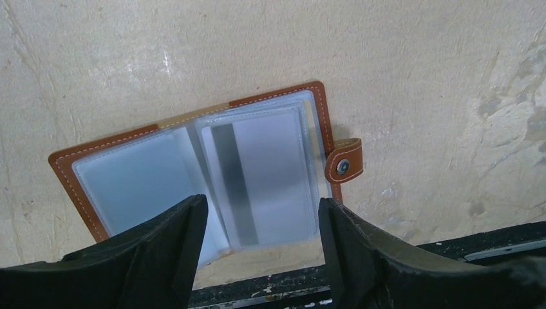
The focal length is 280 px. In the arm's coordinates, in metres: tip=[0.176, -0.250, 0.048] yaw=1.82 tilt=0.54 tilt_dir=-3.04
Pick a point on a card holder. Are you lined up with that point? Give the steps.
Card holder: pixel (249, 152)
Spot straight below the gripper: (261, 183)
Offset right in the picture ≈ -0.006 m
Offset up in the picture ≈ 0.020 m
Picture right, in the arm's axes = (cos(yaw), sin(yaw)) = (cos(1.82), sin(1.82)) = (-0.247, 0.969)
Picture up, in the arm's axes = (-sin(yaw), cos(yaw)) = (-0.969, -0.247)
Move = offset right * picture right + offset up * picture up = -0.006 * (-0.247, 0.969) + 0.020 * (-0.969, -0.247) = (-0.018, -0.011) m
Goal = tip + move = (0.176, -0.250) + (-0.018, -0.011) = (0.158, -0.261) m
Distance to move = sqrt((-0.018)^2 + (-0.011)^2) = 0.021 m
Lined up (within 0.02 m)? 0.021 >= 0.02, so no
